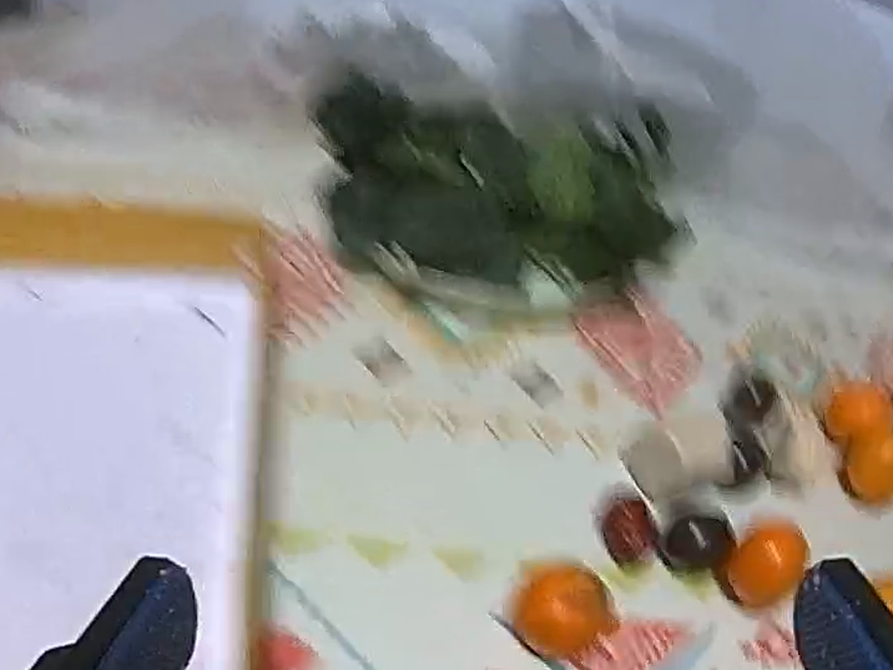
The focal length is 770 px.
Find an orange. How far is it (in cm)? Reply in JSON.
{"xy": [563, 608], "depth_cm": 23.2}
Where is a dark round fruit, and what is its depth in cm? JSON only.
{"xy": [694, 540], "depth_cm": 27.2}
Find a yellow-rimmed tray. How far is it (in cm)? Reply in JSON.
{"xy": [77, 287], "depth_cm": 32.3}
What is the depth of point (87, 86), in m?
0.444
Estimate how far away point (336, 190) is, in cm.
37.7
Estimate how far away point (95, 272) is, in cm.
32.8
